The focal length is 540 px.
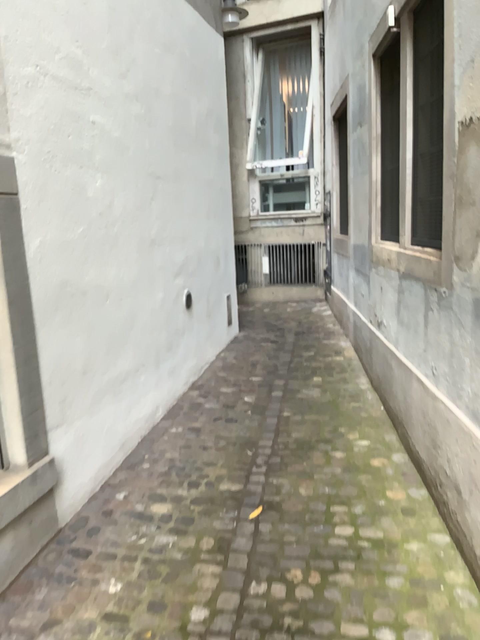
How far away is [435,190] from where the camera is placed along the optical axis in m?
2.66

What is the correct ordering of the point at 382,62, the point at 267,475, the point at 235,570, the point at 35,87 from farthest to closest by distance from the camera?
the point at 382,62, the point at 267,475, the point at 35,87, the point at 235,570

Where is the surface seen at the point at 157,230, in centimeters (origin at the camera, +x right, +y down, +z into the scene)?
(-56, -57, 369)

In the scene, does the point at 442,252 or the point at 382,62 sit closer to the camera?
the point at 442,252

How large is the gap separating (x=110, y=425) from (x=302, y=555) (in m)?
1.31

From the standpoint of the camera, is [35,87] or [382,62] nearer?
[35,87]

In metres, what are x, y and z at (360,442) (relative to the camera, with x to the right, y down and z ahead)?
(0.72, 0.77, 3.20)

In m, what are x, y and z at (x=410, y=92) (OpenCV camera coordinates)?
(0.92, -1.19, 2.91)

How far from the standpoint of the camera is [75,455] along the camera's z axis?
269 cm

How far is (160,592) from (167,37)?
11.7ft

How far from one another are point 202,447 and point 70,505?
0.88m

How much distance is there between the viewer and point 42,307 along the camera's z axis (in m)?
2.43

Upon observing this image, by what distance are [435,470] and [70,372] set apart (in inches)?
70.3

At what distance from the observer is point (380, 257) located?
11.5 feet

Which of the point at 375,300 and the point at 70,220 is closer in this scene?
the point at 70,220

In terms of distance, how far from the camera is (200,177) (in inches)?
183

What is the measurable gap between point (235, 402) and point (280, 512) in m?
1.38

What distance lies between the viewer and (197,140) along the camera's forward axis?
4.57m

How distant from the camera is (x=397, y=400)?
3219 millimetres

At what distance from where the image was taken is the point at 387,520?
2.48 meters

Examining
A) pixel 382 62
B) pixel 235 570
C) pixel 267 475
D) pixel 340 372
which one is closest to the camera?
pixel 235 570

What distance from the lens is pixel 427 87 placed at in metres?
2.76

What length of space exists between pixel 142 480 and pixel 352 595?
4.27 feet
